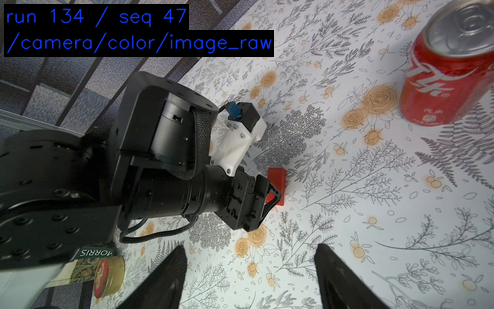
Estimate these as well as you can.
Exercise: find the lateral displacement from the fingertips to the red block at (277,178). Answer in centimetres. About 4.6cm to the right, I think.
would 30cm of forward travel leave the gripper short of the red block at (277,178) no
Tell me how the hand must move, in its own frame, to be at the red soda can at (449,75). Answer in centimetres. 17.2cm to the right, 7.9cm up and 10.2cm forward to reach the red soda can at (449,75).
